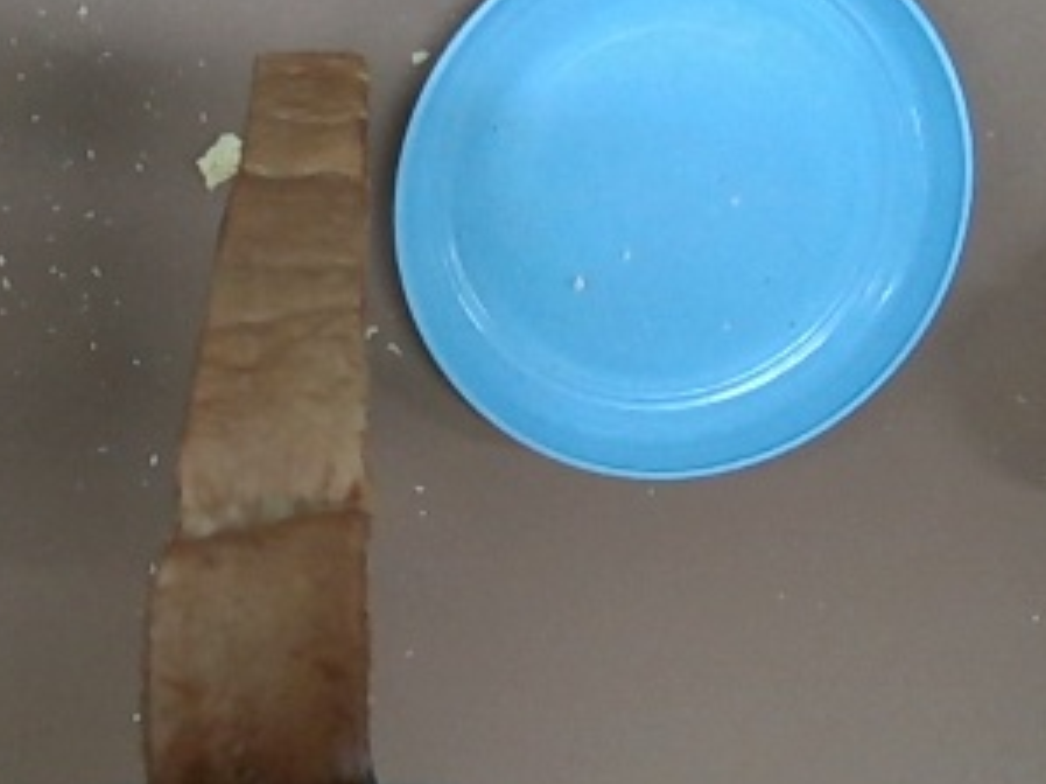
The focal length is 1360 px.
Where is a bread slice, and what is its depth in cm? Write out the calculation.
Location: (260, 757)
Edge pixels: (166, 551), (365, 551)
Span in the image = 365 - 166 = 199 px
Physical span ≈ 1.8 cm
Distance = focal length · physical span / span in the image = 1360 · 1.8 / 199 = 12.3 cm
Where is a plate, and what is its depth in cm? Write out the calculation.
Location: (687, 162)
Edge pixels: (397, 192), (970, 192)
Span in the image = 970 - 397 = 573 px
Physical span ≈ 19.7 cm
Distance = focal length · physical span / span in the image = 1360 · 19.7 / 573 = 46.8 cm
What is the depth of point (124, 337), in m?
0.47
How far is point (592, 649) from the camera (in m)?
0.52
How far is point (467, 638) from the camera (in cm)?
51.8
